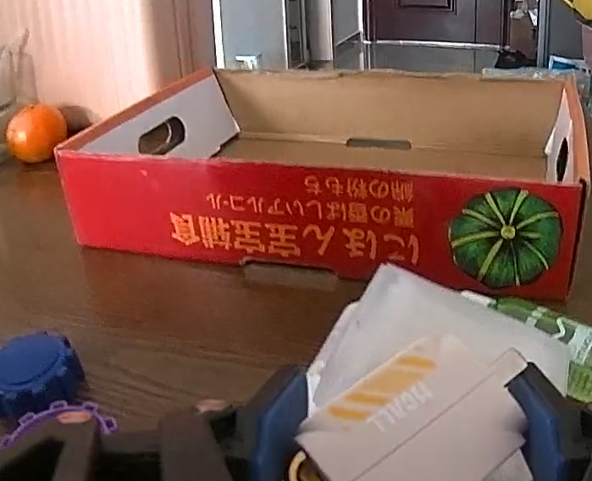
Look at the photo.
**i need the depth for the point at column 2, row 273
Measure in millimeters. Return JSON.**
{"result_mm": 409}

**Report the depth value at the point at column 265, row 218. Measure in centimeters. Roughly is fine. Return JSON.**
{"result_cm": 36}

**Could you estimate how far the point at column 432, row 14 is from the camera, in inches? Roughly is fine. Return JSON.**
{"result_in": 180}

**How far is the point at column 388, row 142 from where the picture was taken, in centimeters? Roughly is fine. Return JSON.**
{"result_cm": 55}

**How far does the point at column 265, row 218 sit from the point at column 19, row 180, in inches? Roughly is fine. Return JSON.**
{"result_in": 13}

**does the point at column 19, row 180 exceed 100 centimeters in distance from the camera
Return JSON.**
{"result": false}

